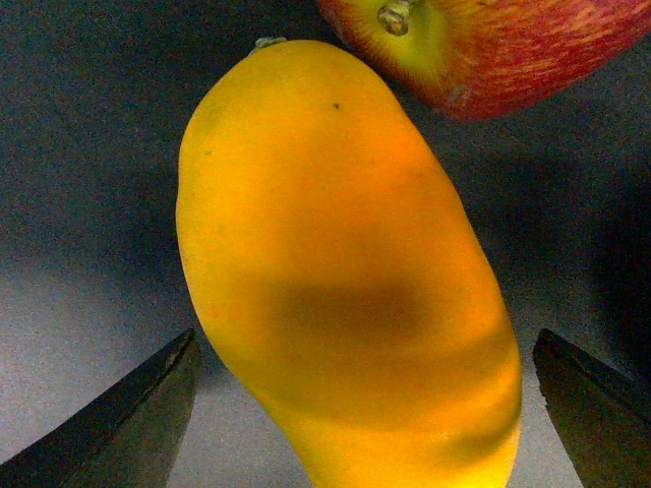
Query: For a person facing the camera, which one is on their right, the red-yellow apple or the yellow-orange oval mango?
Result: The yellow-orange oval mango
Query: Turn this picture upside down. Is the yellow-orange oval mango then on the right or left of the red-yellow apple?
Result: Right
